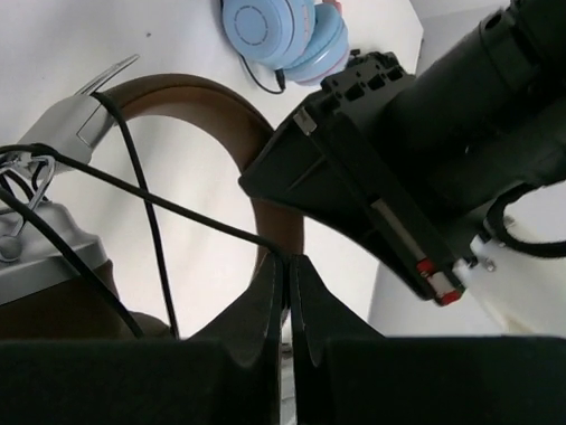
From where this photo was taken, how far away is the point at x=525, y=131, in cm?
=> 13.7 cm
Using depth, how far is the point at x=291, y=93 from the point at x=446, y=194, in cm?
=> 35.7 cm
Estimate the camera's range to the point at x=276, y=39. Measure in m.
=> 0.372 m
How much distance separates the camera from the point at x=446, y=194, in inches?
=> 6.4 in
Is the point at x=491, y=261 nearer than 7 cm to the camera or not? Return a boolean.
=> false
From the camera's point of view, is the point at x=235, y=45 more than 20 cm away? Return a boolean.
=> true
